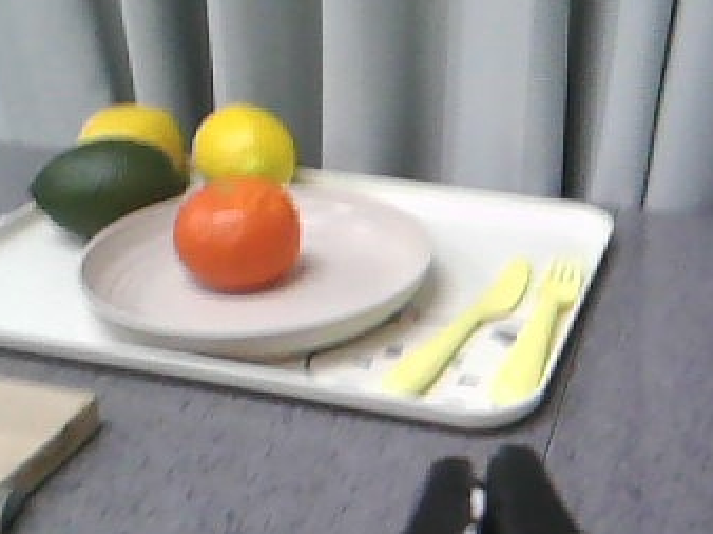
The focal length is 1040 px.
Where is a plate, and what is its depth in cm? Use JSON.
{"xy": [363, 260], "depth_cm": 65.1}
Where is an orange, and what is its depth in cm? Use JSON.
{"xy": [237, 229], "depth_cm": 57.3}
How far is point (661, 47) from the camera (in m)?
0.712
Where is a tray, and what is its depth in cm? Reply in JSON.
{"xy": [3, 290], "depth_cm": 60.6}
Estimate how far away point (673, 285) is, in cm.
63.5
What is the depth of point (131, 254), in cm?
62.5
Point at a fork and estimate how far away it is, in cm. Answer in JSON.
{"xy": [560, 285], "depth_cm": 60.9}
